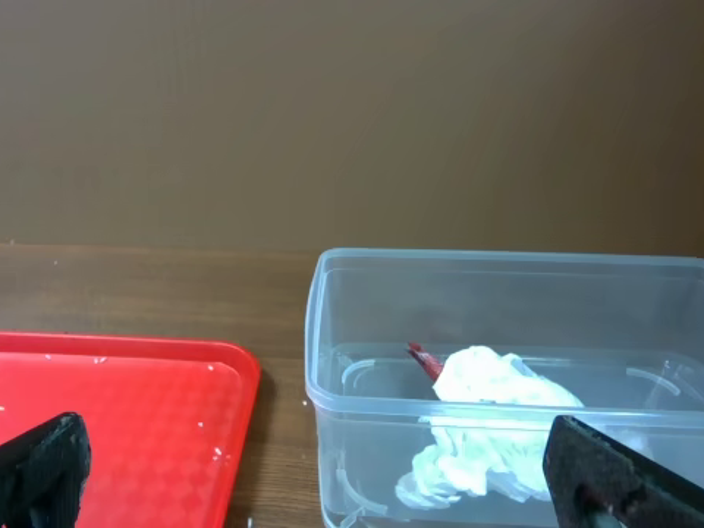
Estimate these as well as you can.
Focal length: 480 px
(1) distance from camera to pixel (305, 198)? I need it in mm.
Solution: Its depth is about 604 mm.
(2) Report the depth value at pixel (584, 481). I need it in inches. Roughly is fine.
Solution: About 3 in from the camera.
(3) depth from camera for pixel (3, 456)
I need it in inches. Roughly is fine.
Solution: 3 in or so.
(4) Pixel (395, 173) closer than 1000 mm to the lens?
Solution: Yes.
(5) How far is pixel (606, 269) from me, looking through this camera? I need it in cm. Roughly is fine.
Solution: 39 cm from the camera.
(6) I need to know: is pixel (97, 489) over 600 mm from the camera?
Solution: No.
